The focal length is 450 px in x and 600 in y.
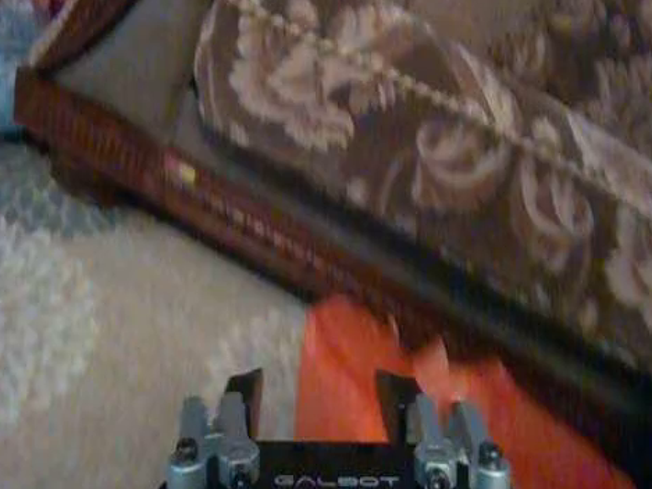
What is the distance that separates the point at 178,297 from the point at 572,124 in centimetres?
68.3

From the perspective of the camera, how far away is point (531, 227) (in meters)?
0.698

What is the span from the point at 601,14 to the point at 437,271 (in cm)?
80.2

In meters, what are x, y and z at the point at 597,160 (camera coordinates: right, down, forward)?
(0.407, -0.096, 0.705)

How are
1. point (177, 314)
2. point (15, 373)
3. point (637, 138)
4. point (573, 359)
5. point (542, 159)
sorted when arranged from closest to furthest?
point (15, 373) → point (542, 159) → point (177, 314) → point (573, 359) → point (637, 138)

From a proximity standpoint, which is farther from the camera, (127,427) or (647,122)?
(647,122)

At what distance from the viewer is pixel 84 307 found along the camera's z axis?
2.252ft

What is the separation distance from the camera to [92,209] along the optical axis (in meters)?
0.833

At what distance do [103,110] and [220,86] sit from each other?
247 mm

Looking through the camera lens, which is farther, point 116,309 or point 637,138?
point 637,138

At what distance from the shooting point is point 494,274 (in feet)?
2.356

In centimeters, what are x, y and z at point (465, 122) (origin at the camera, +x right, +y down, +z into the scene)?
(19.9, -13.2, 66.5)

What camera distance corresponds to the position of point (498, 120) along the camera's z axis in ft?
2.205

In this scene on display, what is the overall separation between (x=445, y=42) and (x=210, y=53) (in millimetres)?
353

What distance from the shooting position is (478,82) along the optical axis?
682mm

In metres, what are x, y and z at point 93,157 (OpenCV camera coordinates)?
(-0.410, -0.115, 0.774)

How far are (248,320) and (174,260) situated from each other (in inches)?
6.55

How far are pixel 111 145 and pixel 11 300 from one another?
0.817ft

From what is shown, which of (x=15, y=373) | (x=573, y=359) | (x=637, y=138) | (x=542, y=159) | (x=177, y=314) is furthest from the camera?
(x=637, y=138)

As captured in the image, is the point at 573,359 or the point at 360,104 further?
the point at 573,359

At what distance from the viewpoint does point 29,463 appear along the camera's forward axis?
512mm

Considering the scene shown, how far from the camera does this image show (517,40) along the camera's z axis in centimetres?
124.0

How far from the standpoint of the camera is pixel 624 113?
122.4 centimetres
